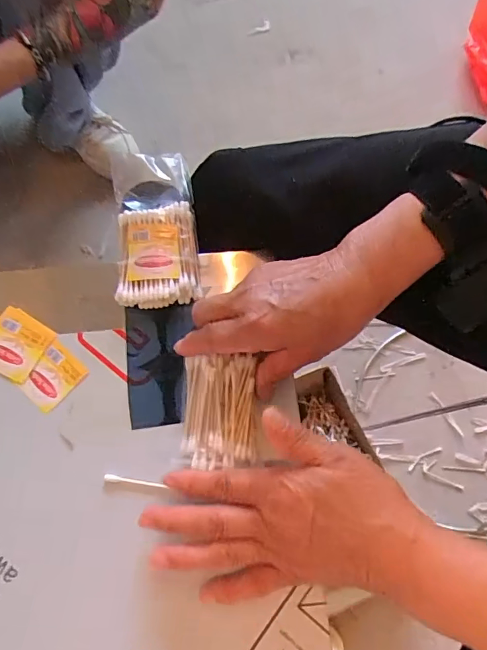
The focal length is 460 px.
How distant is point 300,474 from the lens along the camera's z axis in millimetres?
276

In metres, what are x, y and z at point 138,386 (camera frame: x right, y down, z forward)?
(-0.079, 0.046, 0.343)

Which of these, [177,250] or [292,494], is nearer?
[292,494]

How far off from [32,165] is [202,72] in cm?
42.7

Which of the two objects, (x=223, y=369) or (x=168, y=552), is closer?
(x=168, y=552)

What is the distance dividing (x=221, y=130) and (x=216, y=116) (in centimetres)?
3.9

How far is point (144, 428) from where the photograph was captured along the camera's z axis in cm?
33.5

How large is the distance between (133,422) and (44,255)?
2.012 feet

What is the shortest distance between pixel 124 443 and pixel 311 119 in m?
1.011

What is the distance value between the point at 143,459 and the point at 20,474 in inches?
3.36

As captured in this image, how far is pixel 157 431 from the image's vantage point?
1.094 feet

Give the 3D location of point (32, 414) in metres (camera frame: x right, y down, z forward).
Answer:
(-0.154, 0.065, 0.333)

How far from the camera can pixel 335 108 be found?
3.579 ft

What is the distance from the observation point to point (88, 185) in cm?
90.4

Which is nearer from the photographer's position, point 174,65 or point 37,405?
point 37,405

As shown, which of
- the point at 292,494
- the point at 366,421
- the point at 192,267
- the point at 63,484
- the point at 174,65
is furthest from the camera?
the point at 174,65

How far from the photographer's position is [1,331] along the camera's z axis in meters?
0.350

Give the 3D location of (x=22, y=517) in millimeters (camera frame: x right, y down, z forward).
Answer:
(-152, 132, 315)

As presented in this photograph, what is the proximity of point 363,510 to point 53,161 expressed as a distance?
2.774ft

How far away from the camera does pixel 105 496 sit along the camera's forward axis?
320 mm

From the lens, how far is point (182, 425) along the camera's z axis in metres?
0.334

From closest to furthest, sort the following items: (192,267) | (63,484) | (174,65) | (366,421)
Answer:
(63,484), (192,267), (366,421), (174,65)

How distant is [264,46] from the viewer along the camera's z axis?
1.058 metres
